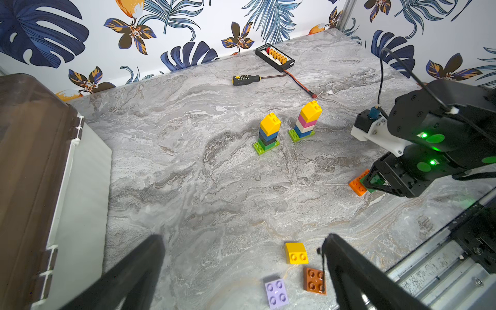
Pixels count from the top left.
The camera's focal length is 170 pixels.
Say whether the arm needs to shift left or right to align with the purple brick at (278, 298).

Right

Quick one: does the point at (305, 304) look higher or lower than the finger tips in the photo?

Lower

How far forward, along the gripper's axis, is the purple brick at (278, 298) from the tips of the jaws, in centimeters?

Around 8.5 cm

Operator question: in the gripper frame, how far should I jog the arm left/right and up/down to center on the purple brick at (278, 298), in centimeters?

5.6 cm to the right and 24.8 cm down

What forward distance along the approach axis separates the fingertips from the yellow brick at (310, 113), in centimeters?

Around 32.6 cm

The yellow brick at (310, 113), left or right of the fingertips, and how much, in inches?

6.1 in to the right

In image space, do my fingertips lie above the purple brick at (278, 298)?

Yes

